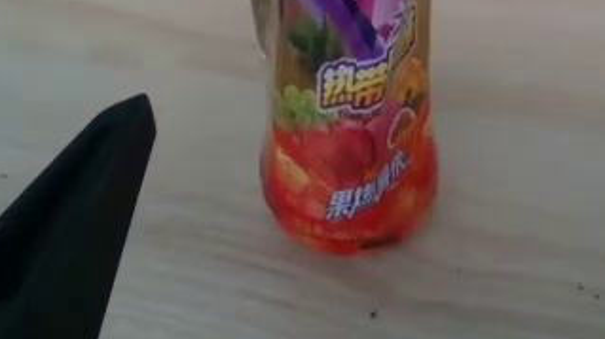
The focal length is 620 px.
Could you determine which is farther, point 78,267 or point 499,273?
point 499,273

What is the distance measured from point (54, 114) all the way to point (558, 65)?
253 mm

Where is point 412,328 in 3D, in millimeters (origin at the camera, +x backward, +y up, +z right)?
(-201, -52, 36)

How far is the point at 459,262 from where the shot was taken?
0.219 metres

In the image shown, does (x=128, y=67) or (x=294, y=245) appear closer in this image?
(x=294, y=245)

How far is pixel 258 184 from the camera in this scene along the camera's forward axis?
10.26 inches

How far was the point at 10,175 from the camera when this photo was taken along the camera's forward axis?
28.3cm

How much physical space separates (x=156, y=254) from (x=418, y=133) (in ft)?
0.351

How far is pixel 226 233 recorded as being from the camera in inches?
9.54

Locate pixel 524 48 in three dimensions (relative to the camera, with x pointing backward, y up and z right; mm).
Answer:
(-321, 64, 120)

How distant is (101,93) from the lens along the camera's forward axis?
0.326m

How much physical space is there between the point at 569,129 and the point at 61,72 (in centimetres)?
26.2

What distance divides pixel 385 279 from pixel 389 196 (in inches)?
1.24

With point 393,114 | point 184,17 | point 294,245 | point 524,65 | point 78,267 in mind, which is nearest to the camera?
point 78,267

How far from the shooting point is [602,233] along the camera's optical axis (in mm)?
221

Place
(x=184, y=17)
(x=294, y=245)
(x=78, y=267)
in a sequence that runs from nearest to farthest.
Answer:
(x=78, y=267) < (x=294, y=245) < (x=184, y=17)

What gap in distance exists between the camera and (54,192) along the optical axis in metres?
0.097

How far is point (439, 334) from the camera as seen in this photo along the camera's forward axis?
7.81 inches

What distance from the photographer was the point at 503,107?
0.285 m

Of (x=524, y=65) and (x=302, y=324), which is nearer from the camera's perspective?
(x=302, y=324)

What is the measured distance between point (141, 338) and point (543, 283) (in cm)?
13.5

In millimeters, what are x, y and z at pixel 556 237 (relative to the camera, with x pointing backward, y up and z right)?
(-222, -25, 94)

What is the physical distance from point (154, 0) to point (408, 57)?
266 millimetres
